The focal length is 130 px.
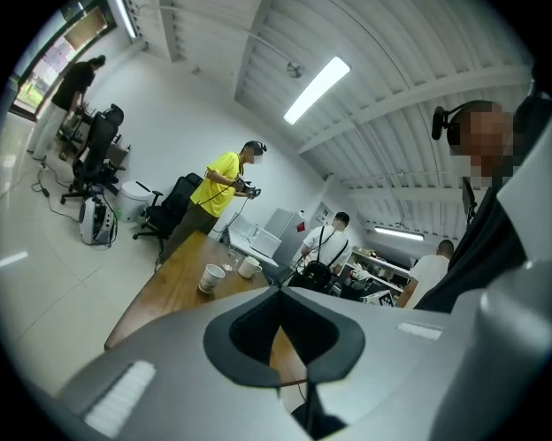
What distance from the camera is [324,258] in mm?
1253

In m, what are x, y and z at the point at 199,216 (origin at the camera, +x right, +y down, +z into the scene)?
(-0.742, -0.033, 1.195)

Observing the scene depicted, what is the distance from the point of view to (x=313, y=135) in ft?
7.196

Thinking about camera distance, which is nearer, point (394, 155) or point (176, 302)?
point (176, 302)

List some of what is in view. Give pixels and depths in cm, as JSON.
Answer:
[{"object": "cup", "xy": [210, 277], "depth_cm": 41.7}]

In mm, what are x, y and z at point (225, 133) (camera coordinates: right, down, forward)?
(-914, -1552, 2058)

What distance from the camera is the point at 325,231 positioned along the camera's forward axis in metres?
1.327

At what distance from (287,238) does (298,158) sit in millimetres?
1725

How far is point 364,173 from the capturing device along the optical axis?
226.0cm

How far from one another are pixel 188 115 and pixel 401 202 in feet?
14.478

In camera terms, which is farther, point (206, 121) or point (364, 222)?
point (364, 222)

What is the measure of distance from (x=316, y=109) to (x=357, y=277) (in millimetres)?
2597

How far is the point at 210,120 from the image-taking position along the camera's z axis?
6.302 feet

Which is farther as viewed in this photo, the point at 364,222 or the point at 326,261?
the point at 364,222

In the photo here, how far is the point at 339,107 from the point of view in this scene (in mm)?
1244

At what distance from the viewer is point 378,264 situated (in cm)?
299.3

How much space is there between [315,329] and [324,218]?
298.7 cm

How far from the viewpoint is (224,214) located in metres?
2.235
